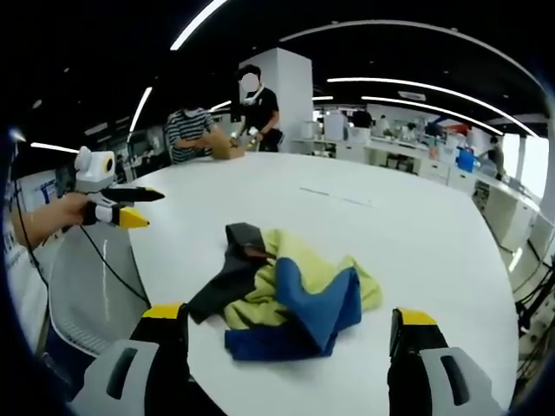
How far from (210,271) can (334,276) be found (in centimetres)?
21.7

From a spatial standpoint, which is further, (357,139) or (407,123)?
(407,123)

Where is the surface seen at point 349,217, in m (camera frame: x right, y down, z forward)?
(0.163, -0.012, 0.462)

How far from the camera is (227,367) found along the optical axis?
0.161 meters

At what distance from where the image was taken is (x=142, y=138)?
11.805 feet

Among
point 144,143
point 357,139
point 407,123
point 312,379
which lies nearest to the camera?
point 312,379

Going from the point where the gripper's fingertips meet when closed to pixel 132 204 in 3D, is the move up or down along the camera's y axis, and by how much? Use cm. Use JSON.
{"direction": "up", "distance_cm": 8.6}

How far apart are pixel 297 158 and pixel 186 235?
95.6 cm

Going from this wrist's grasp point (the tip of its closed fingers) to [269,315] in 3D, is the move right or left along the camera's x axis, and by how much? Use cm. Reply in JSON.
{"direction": "left", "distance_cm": 3.4}

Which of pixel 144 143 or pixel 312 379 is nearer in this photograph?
pixel 312 379

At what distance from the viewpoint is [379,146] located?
7.050 feet

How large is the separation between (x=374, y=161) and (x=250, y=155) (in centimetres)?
227.9

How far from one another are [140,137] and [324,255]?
5814 mm

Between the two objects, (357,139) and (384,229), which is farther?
(357,139)

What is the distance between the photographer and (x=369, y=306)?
0.226 m

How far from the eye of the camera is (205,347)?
7.13 inches

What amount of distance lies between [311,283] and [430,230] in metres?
0.378

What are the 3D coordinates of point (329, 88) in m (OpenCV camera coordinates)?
(1.419, -4.359, 4.746)

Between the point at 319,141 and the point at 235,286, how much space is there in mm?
2681

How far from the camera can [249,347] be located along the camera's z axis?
0.174 m

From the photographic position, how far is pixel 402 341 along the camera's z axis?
61 millimetres

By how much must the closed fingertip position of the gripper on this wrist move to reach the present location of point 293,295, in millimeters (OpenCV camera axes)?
(-5, 14, 34)

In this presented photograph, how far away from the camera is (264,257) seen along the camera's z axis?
29.6 cm

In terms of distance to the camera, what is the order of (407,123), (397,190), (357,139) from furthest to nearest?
(407,123), (357,139), (397,190)

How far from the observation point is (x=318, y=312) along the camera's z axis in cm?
15.7

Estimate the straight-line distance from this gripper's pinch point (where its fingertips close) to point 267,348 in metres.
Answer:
0.108

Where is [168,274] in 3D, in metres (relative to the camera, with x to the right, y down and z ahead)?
(-0.232, 0.103, 0.298)
